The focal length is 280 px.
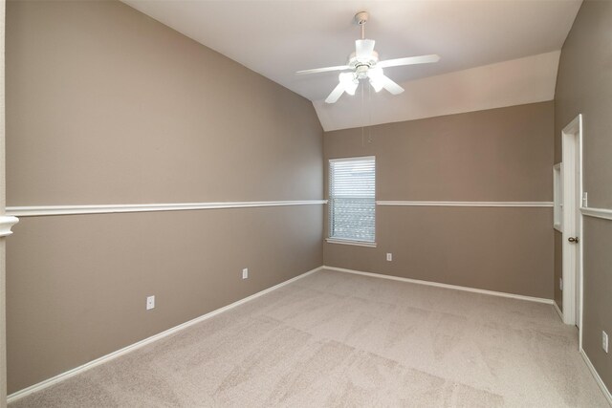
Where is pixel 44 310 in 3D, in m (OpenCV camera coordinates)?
(-1.78, 0.72, 1.89)

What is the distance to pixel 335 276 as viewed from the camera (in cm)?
449

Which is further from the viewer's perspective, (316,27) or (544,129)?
(544,129)

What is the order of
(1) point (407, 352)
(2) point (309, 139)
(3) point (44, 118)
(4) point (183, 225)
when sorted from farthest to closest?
(2) point (309, 139) → (4) point (183, 225) → (1) point (407, 352) → (3) point (44, 118)

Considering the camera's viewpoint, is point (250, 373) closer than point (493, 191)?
Yes

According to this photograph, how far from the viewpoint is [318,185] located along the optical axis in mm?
4871

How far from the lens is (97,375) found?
201 cm

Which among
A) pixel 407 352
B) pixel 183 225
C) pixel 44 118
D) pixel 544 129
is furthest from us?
pixel 544 129

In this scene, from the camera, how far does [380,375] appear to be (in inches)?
79.3

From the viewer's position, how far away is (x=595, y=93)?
202 cm

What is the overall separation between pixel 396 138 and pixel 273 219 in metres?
2.30

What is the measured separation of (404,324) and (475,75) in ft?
10.1

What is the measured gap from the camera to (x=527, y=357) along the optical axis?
2246 mm

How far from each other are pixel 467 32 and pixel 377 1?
1056mm

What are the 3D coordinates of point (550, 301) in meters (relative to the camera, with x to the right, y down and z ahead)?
(2.98, 1.19, 3.38)

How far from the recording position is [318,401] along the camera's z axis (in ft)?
5.78

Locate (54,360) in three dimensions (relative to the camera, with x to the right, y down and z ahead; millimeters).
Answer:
(-1755, 1093, 1930)

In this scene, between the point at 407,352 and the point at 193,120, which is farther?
the point at 193,120

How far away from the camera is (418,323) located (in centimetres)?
285

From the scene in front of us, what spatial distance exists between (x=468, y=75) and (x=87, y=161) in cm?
413

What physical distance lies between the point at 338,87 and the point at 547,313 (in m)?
3.35

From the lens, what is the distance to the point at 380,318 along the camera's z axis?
2963 mm

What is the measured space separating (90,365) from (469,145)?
4710 mm
